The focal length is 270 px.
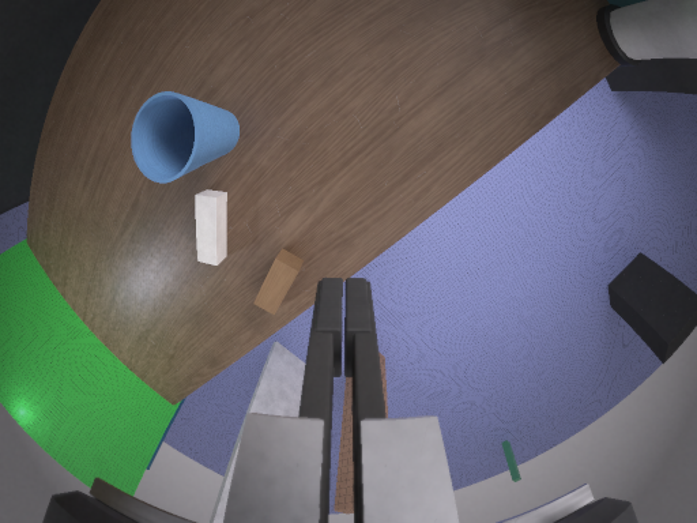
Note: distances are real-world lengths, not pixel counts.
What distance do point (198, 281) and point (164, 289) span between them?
3.00 inches

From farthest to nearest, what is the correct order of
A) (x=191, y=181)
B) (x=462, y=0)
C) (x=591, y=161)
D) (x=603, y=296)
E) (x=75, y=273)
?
1. (x=603, y=296)
2. (x=591, y=161)
3. (x=75, y=273)
4. (x=191, y=181)
5. (x=462, y=0)

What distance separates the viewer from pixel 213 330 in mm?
377

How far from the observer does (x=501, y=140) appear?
24.0 cm

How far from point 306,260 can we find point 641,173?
81.98 inches

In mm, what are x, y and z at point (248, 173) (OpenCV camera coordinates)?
(-108, -95, 273)

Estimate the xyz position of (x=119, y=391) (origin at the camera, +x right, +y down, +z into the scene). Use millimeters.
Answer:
(-521, 295, 416)

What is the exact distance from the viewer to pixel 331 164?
10.45 inches

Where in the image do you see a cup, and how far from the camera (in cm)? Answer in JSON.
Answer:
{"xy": [174, 135], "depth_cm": 21.3}

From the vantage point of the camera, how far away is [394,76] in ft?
0.729

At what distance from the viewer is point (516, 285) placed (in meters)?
1.336

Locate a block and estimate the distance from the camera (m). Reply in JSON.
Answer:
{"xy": [278, 281], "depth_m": 0.297}

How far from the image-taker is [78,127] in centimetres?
23.7

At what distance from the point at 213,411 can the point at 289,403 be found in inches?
54.89

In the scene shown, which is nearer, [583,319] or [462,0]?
[462,0]

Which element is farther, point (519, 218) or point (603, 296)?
point (603, 296)

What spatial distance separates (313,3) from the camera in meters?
0.188

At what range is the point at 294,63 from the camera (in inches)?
8.64

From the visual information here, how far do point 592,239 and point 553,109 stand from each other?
155.9cm
